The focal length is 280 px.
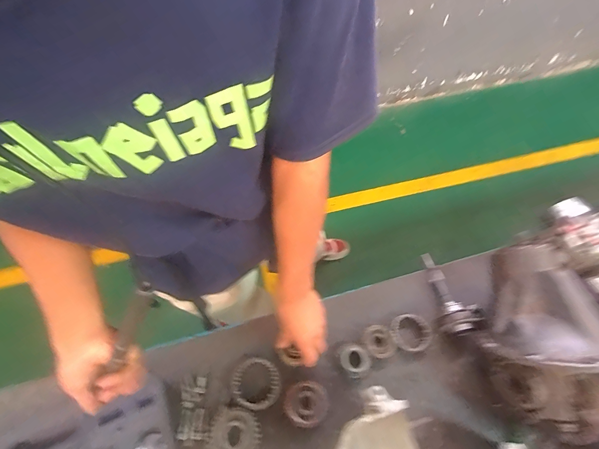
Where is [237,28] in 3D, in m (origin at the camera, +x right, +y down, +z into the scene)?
(-0.041, -0.131, 0.189)

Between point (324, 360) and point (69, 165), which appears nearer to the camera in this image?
point (69, 165)

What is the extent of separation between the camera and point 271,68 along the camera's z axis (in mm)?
221

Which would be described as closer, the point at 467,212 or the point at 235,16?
the point at 235,16

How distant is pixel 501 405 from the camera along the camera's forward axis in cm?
48.4

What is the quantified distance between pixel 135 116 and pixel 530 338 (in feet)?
1.892

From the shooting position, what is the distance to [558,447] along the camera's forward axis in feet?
1.419

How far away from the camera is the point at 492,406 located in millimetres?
489

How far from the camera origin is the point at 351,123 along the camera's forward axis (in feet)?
1.012

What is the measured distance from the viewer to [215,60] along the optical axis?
0.201 metres

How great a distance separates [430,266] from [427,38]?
1.560m

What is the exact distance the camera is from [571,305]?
421 mm

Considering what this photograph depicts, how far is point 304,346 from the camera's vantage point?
0.458 meters

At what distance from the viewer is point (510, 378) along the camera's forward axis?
1.442 feet

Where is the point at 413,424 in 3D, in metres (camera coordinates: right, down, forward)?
(0.182, 0.321, 0.452)

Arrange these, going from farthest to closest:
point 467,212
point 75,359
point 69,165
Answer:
point 467,212 > point 75,359 > point 69,165

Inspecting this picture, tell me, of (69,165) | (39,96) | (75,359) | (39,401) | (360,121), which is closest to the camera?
(39,96)

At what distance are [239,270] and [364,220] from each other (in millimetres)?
1186

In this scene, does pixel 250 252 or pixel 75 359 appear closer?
pixel 75 359

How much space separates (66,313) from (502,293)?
0.646 m

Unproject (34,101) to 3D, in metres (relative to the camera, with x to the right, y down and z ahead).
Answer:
(-0.170, -0.079, 0.182)

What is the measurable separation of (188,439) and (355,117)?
21.96 inches

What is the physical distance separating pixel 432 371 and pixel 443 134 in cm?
192.7
